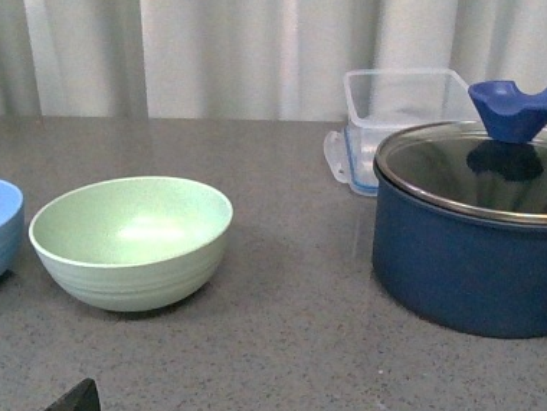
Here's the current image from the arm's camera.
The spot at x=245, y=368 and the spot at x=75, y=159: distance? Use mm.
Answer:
roughly 419 mm
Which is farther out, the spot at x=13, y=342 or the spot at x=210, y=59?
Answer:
the spot at x=210, y=59
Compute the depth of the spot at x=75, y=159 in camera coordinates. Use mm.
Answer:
roughly 665 mm
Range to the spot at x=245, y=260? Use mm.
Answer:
roughly 452 mm
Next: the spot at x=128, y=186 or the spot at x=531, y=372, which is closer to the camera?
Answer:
the spot at x=531, y=372
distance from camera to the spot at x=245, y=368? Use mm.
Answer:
roughly 335 mm
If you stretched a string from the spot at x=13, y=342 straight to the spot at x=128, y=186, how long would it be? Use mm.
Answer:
roughly 147 mm
